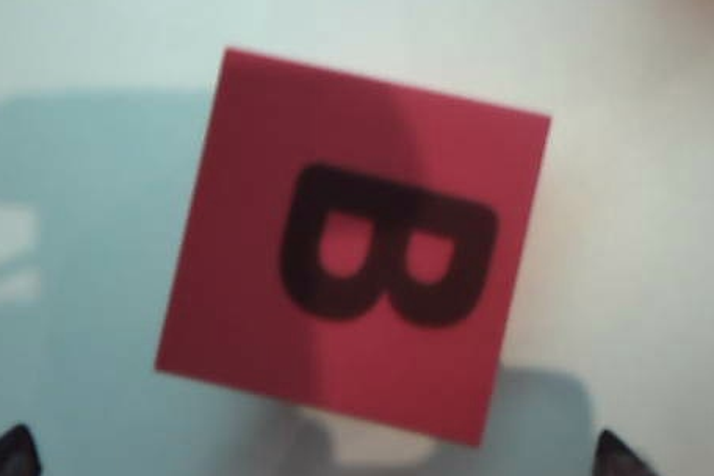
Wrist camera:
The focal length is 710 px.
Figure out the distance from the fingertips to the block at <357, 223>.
3 cm
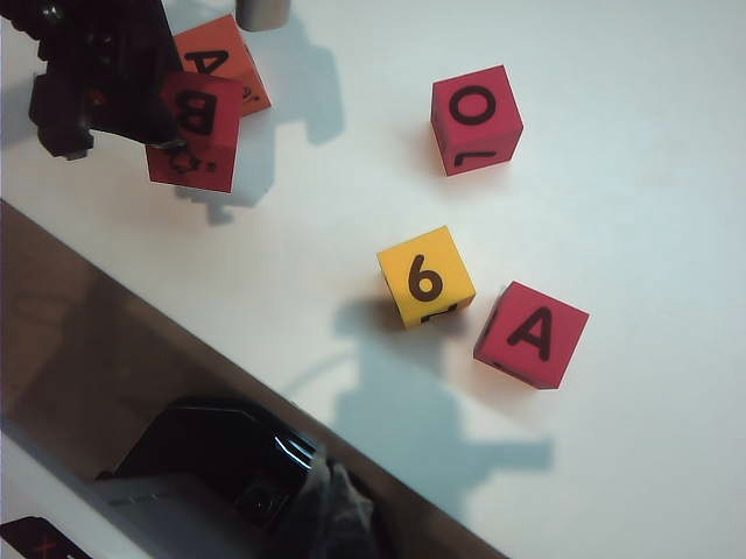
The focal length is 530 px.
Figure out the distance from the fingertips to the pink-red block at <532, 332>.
25 cm
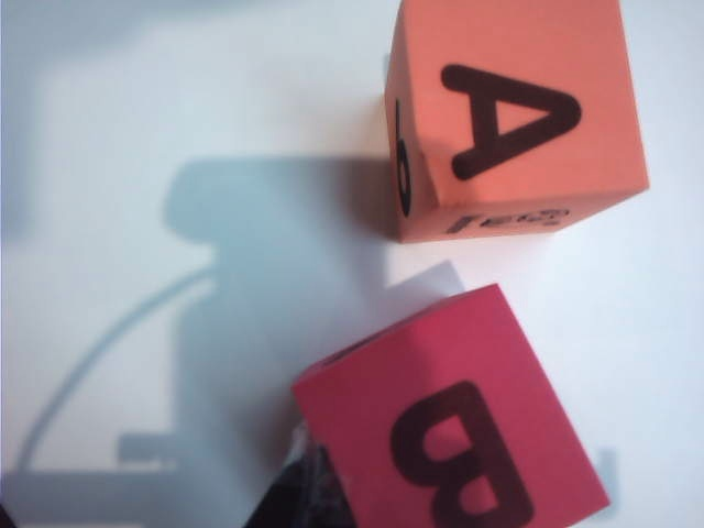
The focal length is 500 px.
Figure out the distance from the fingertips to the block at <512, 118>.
8 cm
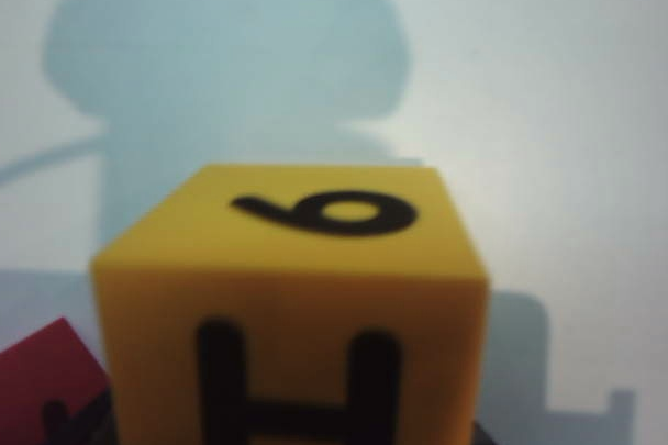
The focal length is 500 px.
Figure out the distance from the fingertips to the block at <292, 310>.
4 cm
